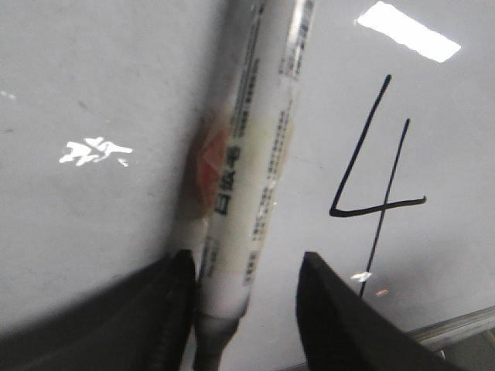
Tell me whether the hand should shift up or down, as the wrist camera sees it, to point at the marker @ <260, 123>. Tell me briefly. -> Up, in the image.
